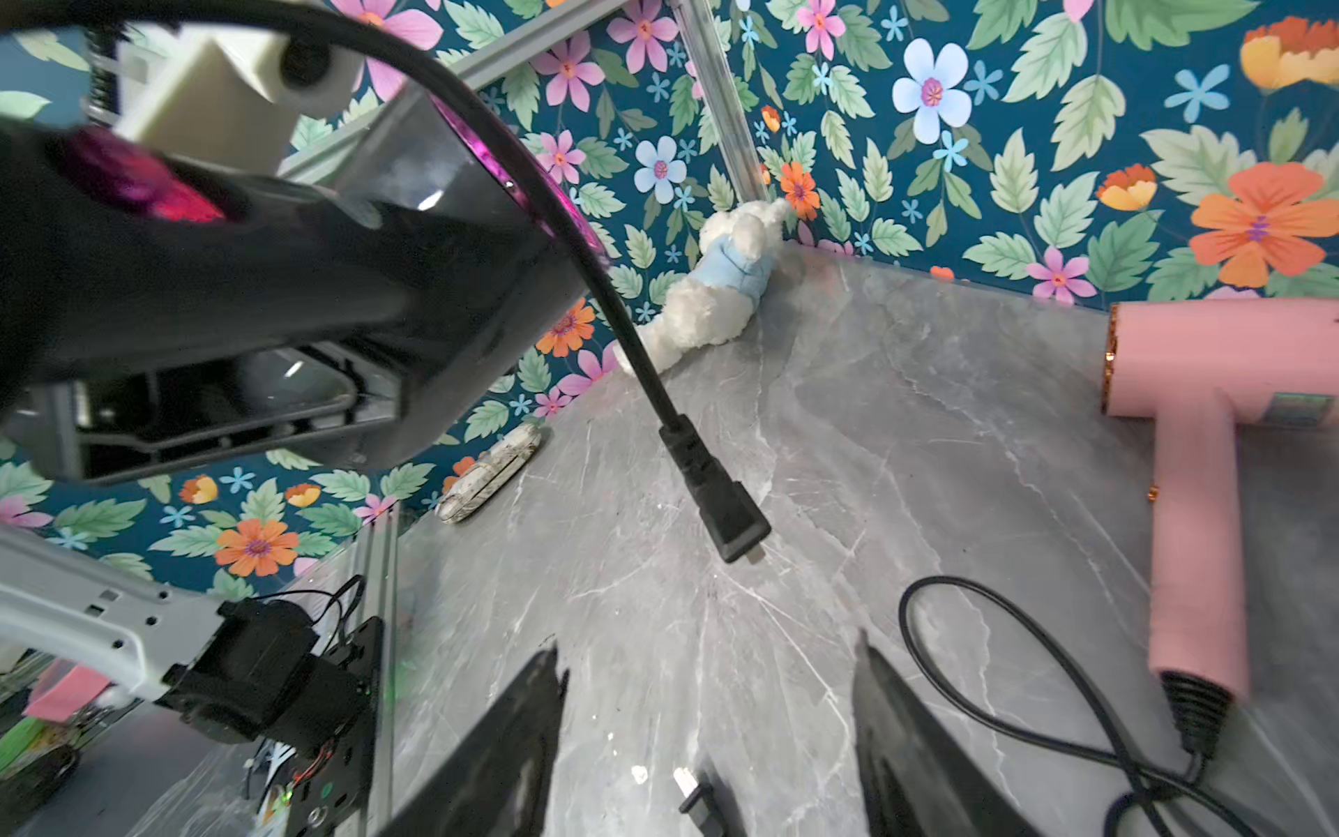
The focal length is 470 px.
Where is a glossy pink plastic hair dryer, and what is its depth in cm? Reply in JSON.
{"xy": [1215, 364], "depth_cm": 27.9}
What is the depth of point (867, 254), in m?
0.64
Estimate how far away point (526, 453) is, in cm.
64.6
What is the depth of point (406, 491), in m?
0.74
